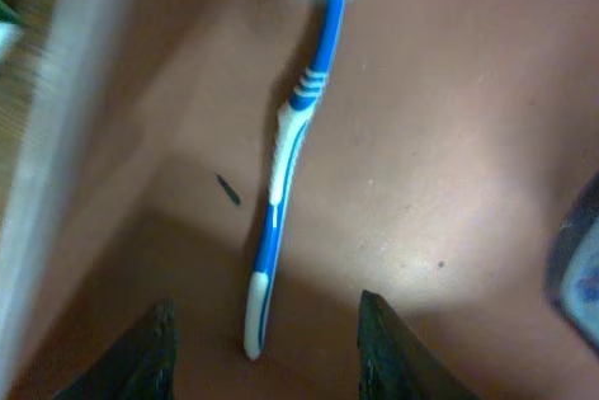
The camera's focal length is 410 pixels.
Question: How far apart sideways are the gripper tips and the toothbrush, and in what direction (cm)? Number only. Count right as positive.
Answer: 1.6

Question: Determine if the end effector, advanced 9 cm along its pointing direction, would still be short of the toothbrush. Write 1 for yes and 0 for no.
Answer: 0

